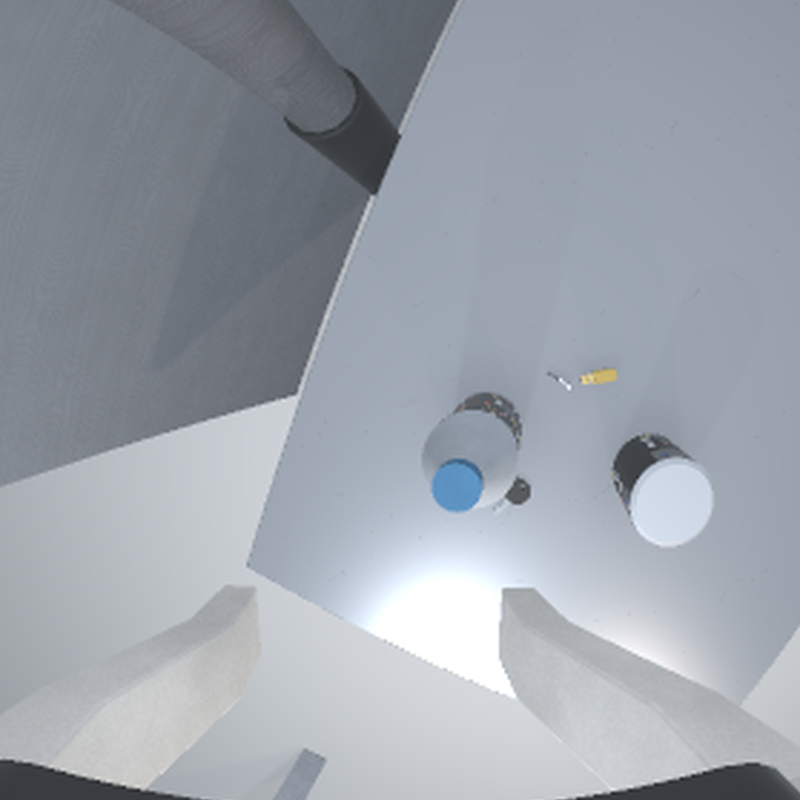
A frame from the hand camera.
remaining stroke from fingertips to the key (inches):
14.6
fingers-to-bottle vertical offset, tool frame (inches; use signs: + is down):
-1.3
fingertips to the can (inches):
12.5
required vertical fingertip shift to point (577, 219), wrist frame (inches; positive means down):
-9.3
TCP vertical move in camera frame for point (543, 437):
up
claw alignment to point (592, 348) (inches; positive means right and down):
7.8, -4.4
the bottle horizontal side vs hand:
right
